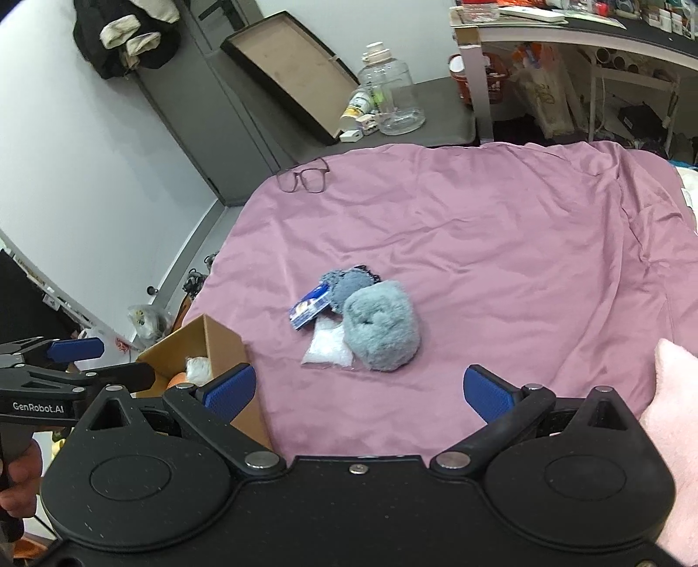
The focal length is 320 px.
### Need depth of the large fluffy grey-blue ball at pixel (384,332) from the camera. Spell it out.
Thirty-two centimetres.

### how far between the cardboard box at pixel (218,345) and the blue printed packet at pixel (310,308)
Spell it out.
Thirteen centimetres.

### Tell me the distance from the viewpoint to the surface at (441,124). Spell it out.
Sixty-eight centimetres.

### Range to the cardboard box at pixel (218,345)? Spell it out.
Thirty-eight centimetres.

### Estimate depth: the surface at (132,244). Spell it out.
One hundred twenty-three centimetres.

### Not the pixel distance, the real one: how far is the surface at (132,244) from the large fluffy grey-blue ball at pixel (384,332)? Spell it out.
One hundred forty-two centimetres.

### Who is nearer to the camera, the blue printed packet at pixel (310,308) or the surface at (374,76)?
The blue printed packet at pixel (310,308).

